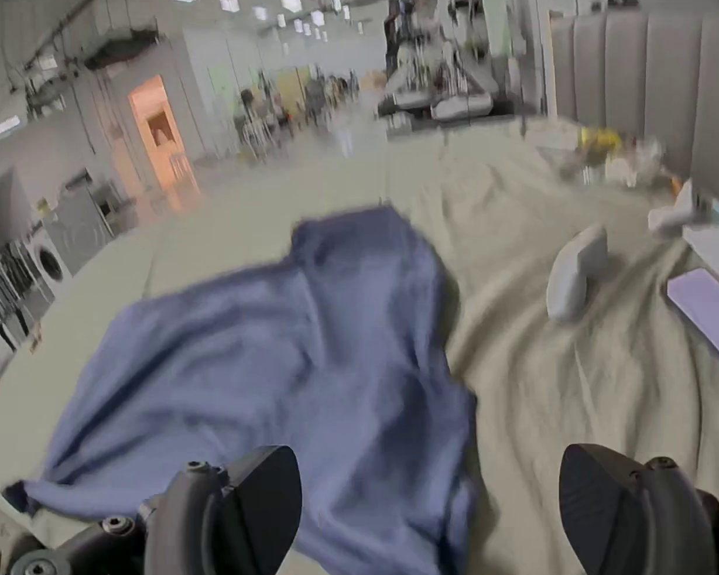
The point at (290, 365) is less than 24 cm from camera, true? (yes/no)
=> No
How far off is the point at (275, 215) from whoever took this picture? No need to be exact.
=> 80 cm
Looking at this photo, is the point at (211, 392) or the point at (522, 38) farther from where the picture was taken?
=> The point at (522, 38)
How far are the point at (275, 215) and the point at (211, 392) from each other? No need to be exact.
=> 52 cm
